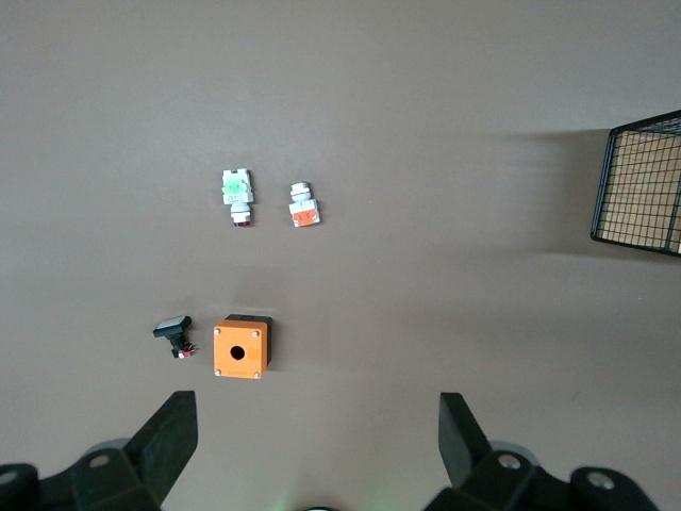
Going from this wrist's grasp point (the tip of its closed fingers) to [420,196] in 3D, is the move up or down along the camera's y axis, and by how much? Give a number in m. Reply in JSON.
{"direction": "up", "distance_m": 0.156}

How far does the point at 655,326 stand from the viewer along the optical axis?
2.016 feet

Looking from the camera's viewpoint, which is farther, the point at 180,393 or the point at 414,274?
the point at 414,274

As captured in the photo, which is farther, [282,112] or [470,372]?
[470,372]

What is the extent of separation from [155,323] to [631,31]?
817 millimetres

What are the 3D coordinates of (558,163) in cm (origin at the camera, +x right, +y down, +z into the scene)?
(30.7, -13.8, 58.7)

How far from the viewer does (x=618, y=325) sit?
618 mm

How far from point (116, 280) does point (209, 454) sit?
0.33 m

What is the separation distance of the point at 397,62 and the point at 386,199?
0.634ft

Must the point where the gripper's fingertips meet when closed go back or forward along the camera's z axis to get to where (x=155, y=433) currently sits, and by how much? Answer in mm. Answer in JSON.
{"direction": "back", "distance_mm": 45}

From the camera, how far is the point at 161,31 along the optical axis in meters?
0.60

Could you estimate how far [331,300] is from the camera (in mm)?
644

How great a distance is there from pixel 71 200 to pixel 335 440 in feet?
1.88

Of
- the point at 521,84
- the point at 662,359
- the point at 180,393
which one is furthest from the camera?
the point at 662,359

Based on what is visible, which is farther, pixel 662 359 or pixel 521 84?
pixel 662 359

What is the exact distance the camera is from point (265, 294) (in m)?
0.65

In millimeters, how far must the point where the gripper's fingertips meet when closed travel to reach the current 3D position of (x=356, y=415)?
544

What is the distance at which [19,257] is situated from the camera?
669 mm

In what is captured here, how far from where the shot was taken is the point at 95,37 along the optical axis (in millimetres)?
605

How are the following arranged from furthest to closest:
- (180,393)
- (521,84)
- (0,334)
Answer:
1. (0,334)
2. (521,84)
3. (180,393)

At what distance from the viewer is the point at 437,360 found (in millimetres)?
647

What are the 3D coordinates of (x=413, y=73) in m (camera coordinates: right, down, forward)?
(0.098, -0.263, 0.581)

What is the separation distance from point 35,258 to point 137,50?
371 mm

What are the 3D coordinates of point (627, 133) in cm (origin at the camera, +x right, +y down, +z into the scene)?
(39.1, -17.5, 56.4)

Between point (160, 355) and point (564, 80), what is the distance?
74.3cm

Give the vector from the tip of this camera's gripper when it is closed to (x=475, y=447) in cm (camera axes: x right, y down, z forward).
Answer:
(4.7, -0.9, -4.9)

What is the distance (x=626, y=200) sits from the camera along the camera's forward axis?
22.67 inches
